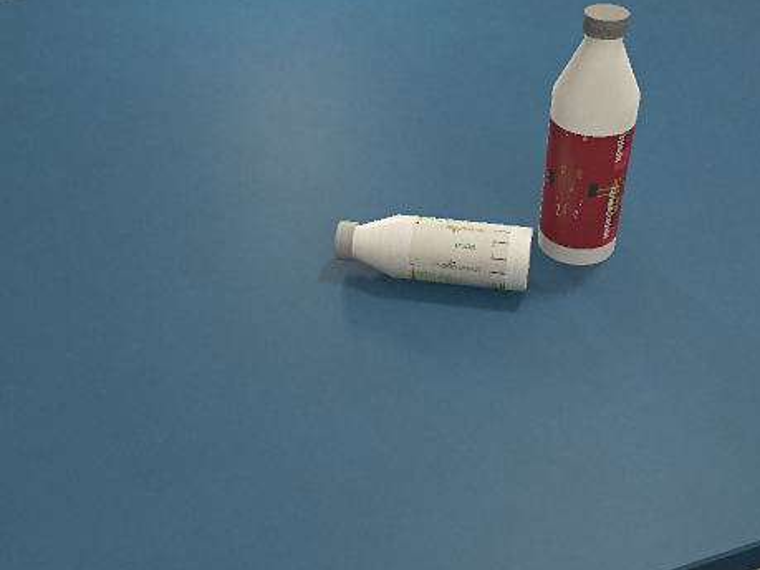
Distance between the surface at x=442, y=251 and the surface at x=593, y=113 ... 14.2 cm
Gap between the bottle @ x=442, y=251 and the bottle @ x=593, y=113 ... 2.1 cm
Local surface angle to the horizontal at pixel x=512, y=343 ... 0 deg
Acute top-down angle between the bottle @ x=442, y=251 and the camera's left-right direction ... 13 deg
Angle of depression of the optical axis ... 39 deg
